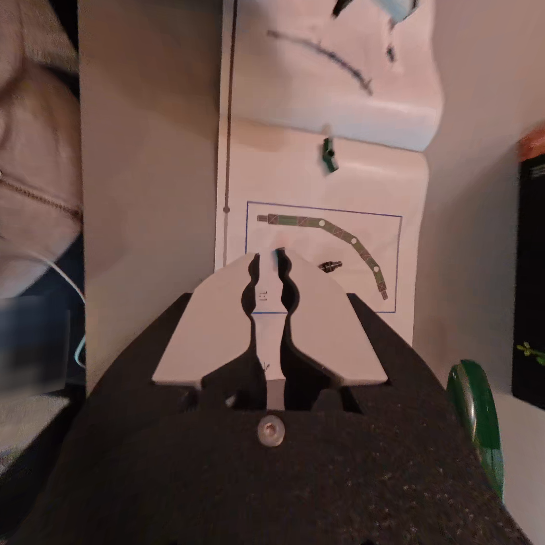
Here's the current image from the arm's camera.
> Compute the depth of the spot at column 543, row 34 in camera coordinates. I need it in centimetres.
23.4
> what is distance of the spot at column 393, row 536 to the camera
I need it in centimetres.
3.7
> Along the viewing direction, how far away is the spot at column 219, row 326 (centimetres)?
7.9
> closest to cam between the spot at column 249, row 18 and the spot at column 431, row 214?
spot at column 249, row 18
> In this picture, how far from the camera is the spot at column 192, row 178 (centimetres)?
16.3
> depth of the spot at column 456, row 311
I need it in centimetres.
21.7
